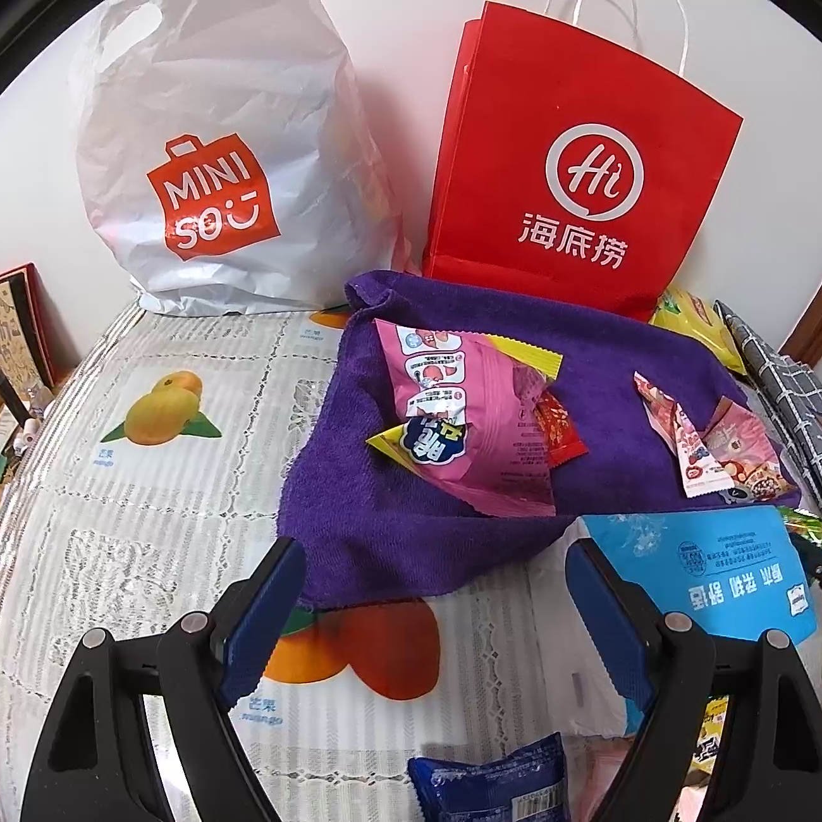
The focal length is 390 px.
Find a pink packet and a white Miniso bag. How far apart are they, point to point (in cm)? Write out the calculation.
Pink packet: pixel (465, 401), depth ≈ 15.8 cm
White Miniso bag: pixel (233, 175), depth ≈ 18.4 cm
Offset across the image ≈ 21.2 cm
Depth offset = 18.4 - 15.8 = 2.6 cm
Distance = sqrt(offset across the image^2 + depth offset^2) = sqrt(21.2^2 + 2.6^2) = 21.4 cm
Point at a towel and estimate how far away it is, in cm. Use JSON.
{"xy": [380, 535], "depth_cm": 14.4}
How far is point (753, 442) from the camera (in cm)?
20.7
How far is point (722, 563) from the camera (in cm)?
12.8
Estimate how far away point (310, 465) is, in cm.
15.8
